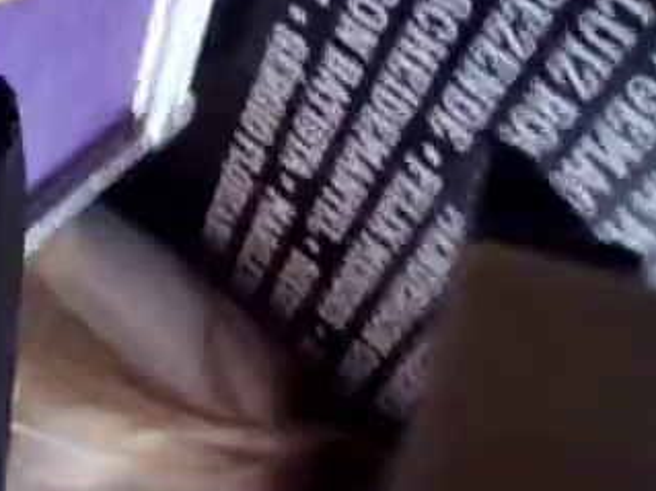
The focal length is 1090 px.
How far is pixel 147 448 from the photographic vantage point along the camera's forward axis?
97.2 cm

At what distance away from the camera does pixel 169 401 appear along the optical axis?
38.09 inches

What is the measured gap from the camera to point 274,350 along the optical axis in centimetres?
102.5

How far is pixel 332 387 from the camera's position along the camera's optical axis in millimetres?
1045

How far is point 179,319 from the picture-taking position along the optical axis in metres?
0.994

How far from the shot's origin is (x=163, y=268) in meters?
1.018

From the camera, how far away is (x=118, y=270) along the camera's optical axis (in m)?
1.004

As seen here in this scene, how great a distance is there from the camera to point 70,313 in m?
1.004

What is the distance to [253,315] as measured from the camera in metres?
1.043

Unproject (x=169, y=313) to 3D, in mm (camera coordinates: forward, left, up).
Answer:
(995, 145, -63)
